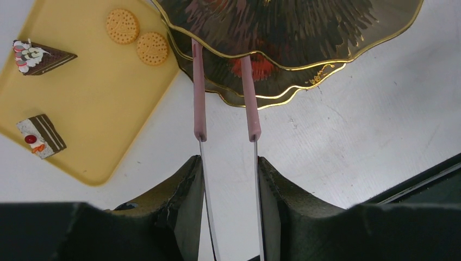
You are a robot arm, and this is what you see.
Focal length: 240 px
Should the orange cookie @ (122, 24) go down or up in the frame in order to reach the yellow tray @ (98, 95)? -> down
For the small cake @ (37, 130), the stationary target, which direction must the orange cookie @ (122, 24) be moved horizontally in the image? -> left
Would the yellow tray @ (98, 95) need to be nudged right or left to be horizontally centred in the image? -> right
